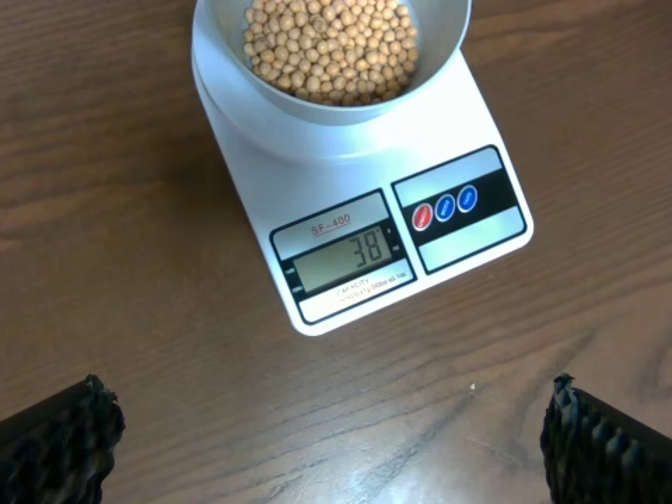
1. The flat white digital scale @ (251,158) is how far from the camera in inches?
9.6
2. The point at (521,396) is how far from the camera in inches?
10.5
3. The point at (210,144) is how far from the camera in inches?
10.6
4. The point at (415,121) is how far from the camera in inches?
9.9
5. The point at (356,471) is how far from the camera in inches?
9.9
